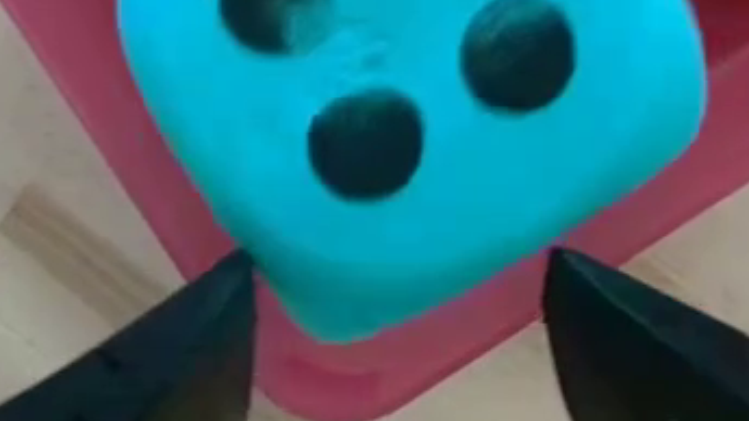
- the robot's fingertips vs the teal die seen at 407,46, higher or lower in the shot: lower
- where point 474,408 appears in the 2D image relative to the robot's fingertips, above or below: below
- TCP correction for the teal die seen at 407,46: 2 millimeters to the left and 36 millimeters up
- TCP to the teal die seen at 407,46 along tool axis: 7 millimeters
